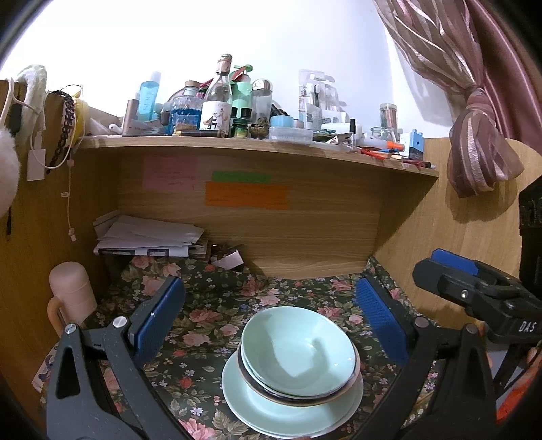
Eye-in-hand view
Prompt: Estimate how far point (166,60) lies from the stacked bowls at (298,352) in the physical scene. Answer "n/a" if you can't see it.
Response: Approximately 72.7 cm

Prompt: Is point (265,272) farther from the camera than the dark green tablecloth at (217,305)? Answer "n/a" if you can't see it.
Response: Yes

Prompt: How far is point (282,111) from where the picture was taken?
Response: Approximately 41.9 cm

